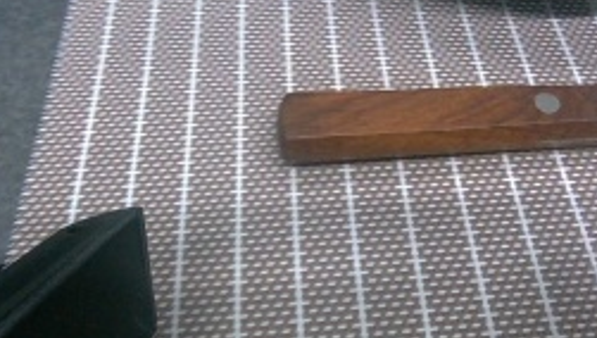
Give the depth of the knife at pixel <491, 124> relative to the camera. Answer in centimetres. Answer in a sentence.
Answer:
The z-distance from the camera to the knife at pixel <491, 124> is 11.5 cm.
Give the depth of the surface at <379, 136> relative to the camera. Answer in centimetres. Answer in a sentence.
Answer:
The z-distance from the camera to the surface at <379, 136> is 11.6 cm.
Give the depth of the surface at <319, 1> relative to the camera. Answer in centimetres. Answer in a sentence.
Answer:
The z-distance from the camera to the surface at <319, 1> is 15.8 cm.
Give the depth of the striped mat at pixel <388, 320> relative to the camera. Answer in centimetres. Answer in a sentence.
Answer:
The z-distance from the camera to the striped mat at pixel <388, 320> is 10.2 cm.
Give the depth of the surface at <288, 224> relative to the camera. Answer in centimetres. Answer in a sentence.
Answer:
The z-distance from the camera to the surface at <288, 224> is 11.7 cm.
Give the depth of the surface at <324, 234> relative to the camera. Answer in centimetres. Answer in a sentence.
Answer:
The z-distance from the camera to the surface at <324, 234> is 11.5 cm.
